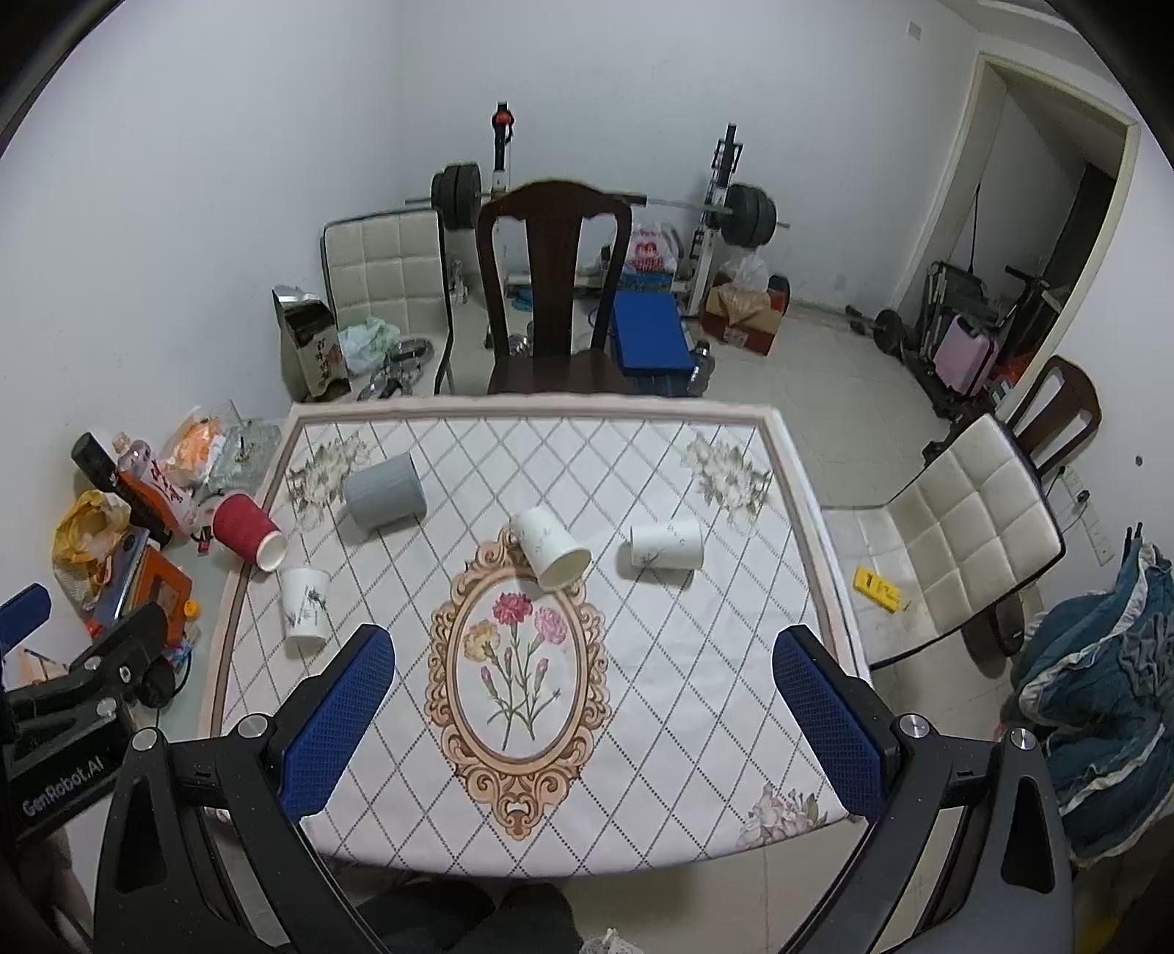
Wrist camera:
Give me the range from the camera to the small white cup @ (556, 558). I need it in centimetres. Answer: 51.9 centimetres.
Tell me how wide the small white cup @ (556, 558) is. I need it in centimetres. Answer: Best guess: 5.9 centimetres.
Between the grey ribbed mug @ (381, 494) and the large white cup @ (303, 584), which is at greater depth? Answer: My answer is the grey ribbed mug.
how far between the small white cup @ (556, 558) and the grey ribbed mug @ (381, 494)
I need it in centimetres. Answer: They're about 24.6 centimetres apart.
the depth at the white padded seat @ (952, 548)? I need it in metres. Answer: Roughly 0.831 metres from the viewpoint.
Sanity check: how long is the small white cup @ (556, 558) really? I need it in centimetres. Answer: It's 10.5 centimetres long.
